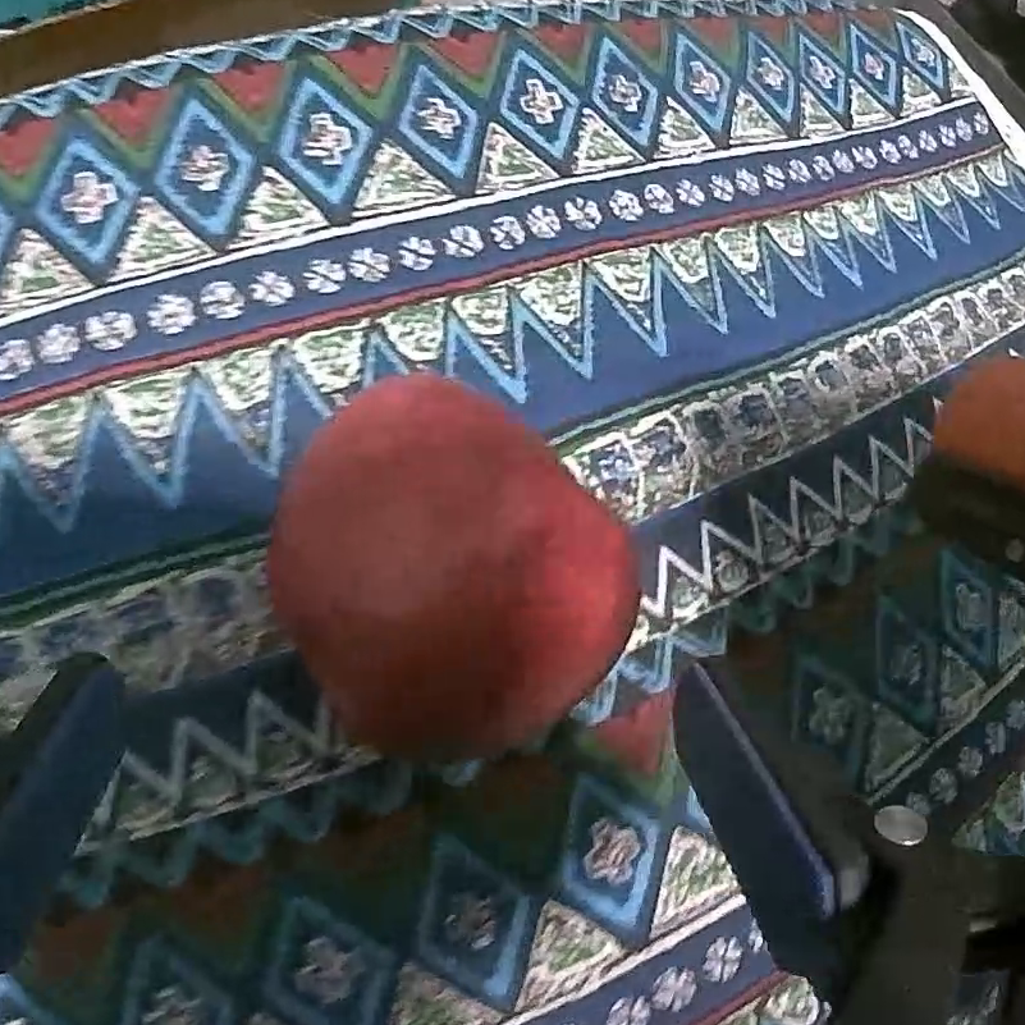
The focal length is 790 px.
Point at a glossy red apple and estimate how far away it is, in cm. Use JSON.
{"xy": [451, 564], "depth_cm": 12.2}
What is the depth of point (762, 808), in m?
0.077
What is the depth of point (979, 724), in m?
0.182
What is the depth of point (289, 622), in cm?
13.6
